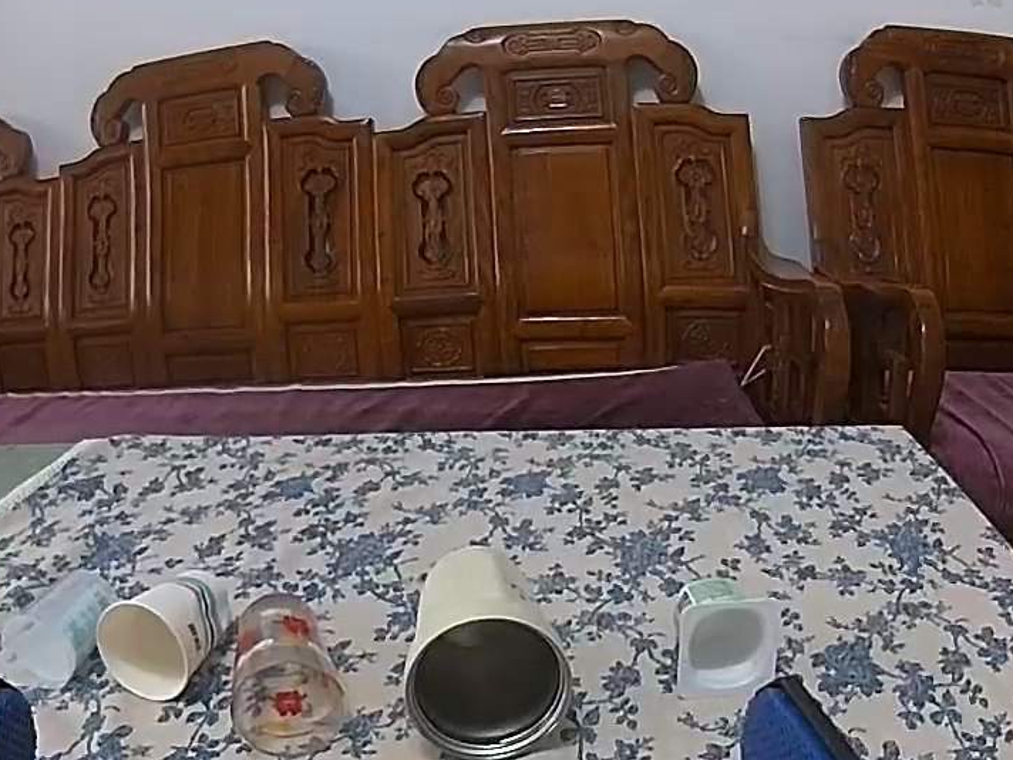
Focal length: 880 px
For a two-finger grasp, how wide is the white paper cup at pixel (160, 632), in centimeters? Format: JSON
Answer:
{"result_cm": 6.3}
